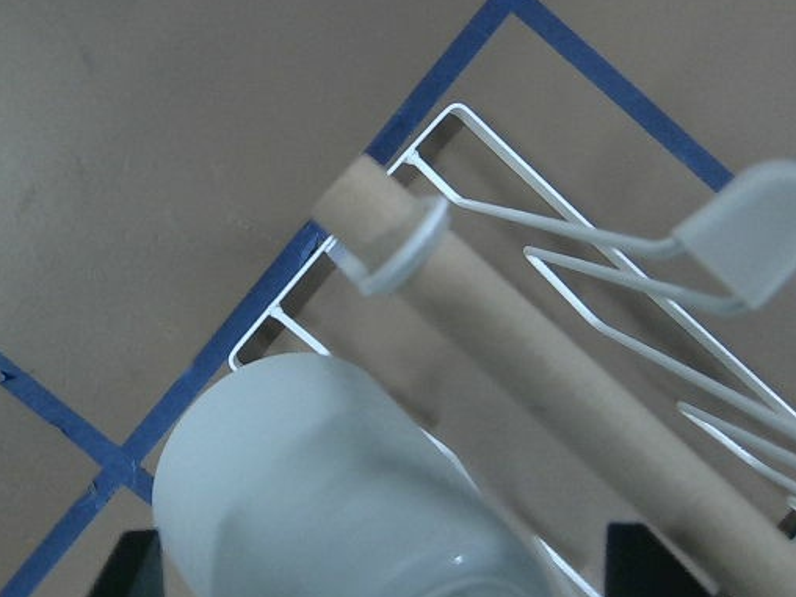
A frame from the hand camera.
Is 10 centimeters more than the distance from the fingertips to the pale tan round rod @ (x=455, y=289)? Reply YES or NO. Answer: YES
